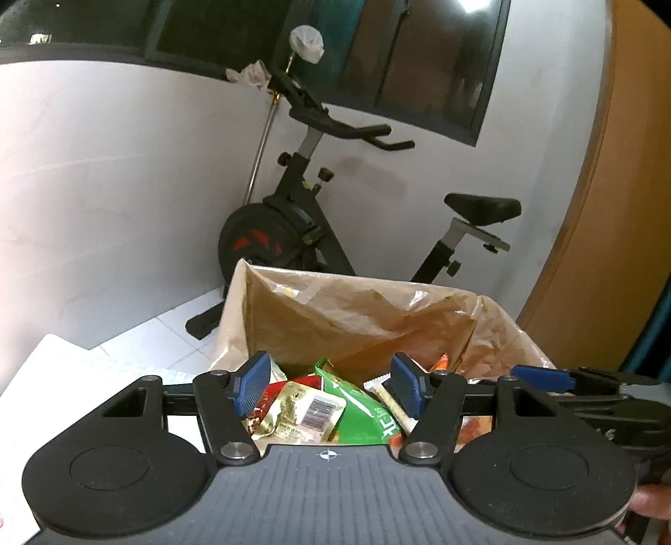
(1) i need the depth for the spot at <268, 196>
[centimeters] Reply in plain English.
Solution: Looks like 107.9 cm.
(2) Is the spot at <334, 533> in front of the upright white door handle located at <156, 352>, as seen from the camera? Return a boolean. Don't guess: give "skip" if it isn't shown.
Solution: skip
